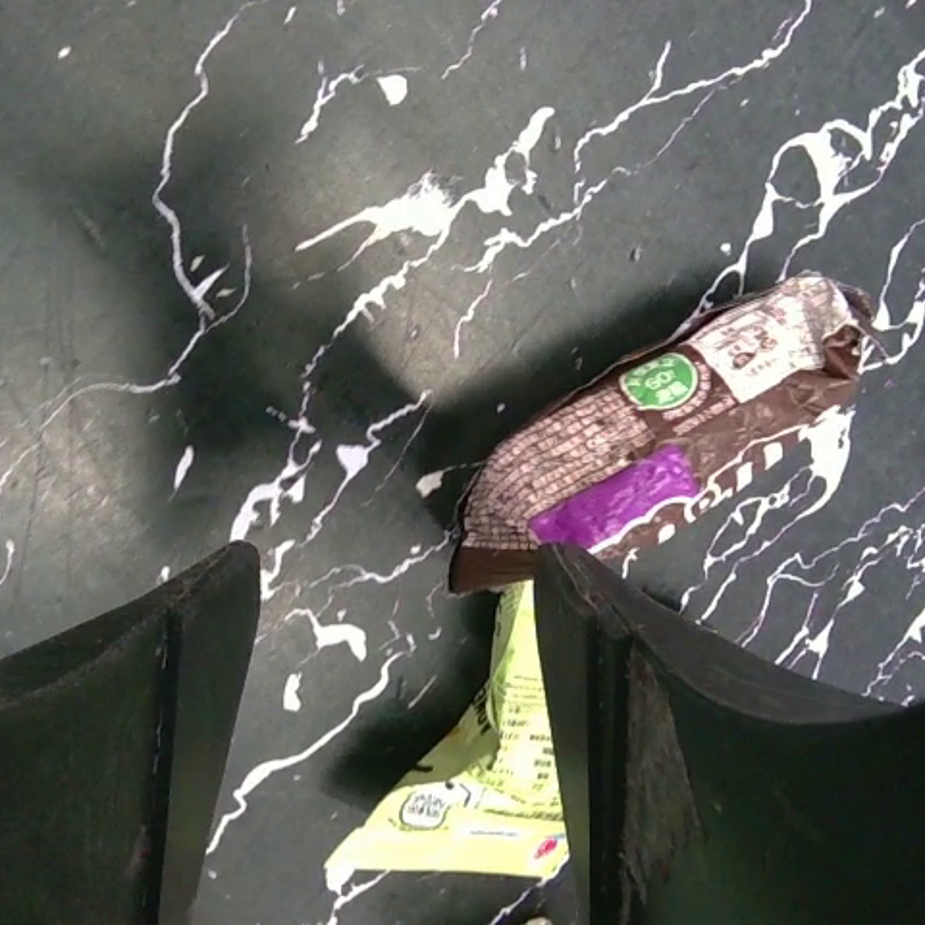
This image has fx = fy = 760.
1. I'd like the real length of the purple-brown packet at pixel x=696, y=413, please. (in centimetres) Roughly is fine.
about 12 cm
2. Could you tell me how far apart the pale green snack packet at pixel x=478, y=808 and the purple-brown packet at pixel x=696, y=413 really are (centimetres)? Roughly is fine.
about 13 cm
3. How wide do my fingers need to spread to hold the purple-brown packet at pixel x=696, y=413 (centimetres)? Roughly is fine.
about 4 cm
